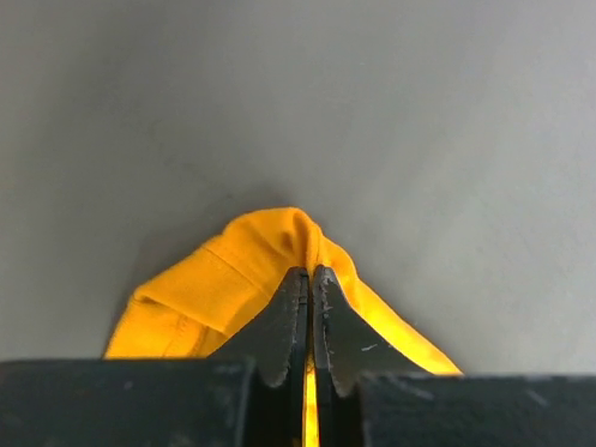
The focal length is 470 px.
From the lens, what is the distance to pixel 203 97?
14.5 centimetres

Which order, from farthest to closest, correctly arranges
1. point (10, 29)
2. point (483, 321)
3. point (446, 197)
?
point (483, 321)
point (446, 197)
point (10, 29)

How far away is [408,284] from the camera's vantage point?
0.628 ft

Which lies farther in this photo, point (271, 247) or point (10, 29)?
point (271, 247)

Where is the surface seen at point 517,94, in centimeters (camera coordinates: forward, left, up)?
(18.7, -9.0, 5.3)

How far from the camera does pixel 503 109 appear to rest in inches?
7.35

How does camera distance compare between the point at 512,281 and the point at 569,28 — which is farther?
the point at 512,281

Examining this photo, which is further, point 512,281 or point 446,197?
point 512,281

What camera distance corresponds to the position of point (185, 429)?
0.104 feet

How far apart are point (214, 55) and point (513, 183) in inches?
5.33

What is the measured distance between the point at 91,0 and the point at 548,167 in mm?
188

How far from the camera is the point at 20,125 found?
12.9cm

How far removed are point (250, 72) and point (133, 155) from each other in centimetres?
4.4

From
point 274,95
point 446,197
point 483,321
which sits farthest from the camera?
point 483,321

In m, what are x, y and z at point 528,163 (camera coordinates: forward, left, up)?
(0.199, -0.100, 0.026)

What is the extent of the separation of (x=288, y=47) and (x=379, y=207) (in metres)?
0.067

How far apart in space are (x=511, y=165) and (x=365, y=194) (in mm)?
71

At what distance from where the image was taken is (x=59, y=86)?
130 millimetres

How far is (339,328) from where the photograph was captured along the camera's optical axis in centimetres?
9.3

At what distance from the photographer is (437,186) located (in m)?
0.184

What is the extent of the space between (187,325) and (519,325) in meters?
0.160

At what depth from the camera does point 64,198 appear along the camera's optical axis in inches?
5.43

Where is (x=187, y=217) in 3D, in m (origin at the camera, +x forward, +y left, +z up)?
(0.152, 0.036, 0.002)
